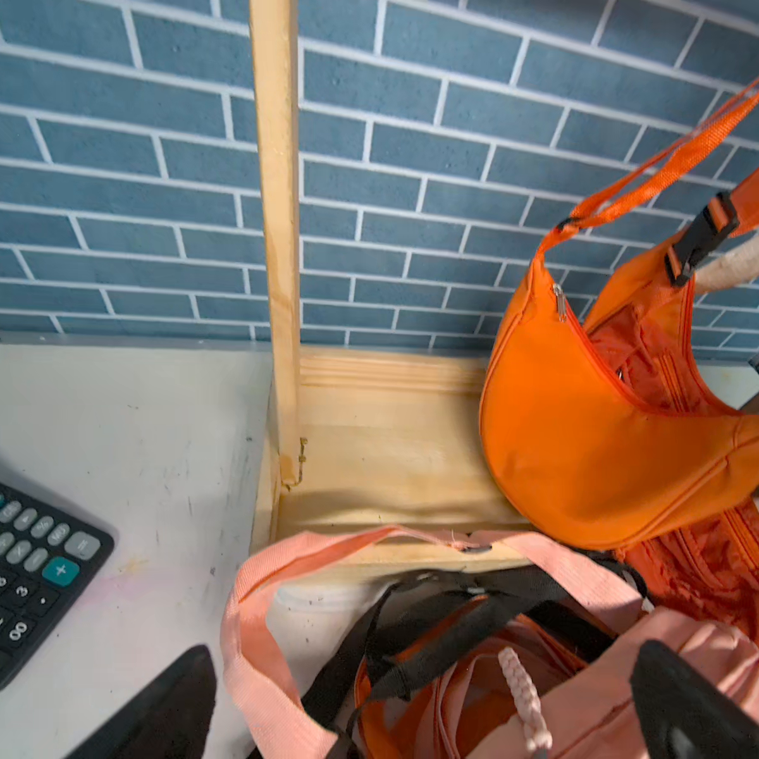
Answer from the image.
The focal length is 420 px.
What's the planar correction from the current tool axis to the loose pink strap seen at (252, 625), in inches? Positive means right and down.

(-4.3, 5.9)

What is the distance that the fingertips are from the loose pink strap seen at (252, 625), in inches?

8.7

